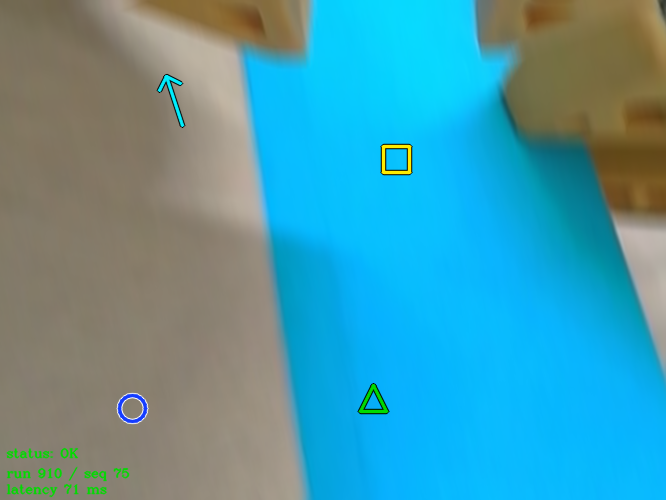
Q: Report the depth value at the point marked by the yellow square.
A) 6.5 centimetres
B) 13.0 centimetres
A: B
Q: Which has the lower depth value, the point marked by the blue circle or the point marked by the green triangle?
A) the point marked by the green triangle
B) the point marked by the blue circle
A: B
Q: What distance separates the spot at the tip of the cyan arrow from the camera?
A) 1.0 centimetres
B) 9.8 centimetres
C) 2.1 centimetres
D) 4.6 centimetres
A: B
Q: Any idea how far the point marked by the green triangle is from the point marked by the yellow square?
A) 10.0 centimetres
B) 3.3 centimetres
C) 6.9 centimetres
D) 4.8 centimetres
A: D
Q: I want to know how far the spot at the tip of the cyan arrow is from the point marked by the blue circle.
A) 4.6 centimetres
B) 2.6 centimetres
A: A
